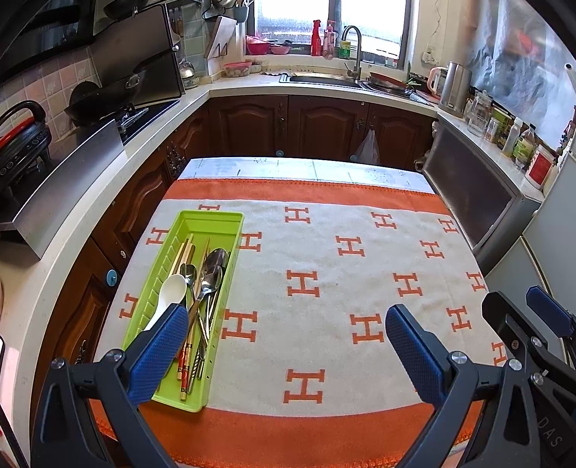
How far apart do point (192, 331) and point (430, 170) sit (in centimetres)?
119.2

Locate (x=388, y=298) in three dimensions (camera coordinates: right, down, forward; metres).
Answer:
(0.155, 0.098, 0.328)

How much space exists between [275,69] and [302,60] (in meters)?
0.179

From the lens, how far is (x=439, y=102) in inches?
36.40

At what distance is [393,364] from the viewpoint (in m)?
0.257

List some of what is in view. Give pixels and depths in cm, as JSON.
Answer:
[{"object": "green tray", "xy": [224, 219], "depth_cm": 38.5}]

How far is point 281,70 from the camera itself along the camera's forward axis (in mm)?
1197

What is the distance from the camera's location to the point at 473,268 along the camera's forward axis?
0.365 m

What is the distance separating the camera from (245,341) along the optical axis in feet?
0.918

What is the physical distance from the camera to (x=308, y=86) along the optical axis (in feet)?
2.807

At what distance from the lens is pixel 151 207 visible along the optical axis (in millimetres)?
572

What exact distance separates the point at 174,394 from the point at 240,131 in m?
1.048

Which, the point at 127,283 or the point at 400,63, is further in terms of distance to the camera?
the point at 400,63

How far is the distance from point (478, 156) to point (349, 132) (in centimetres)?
59.8

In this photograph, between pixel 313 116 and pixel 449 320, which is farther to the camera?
pixel 313 116

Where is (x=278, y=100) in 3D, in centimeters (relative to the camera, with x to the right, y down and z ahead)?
(-3.8, -57.9, 90.2)

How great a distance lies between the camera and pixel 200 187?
497 millimetres

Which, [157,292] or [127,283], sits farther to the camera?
[127,283]
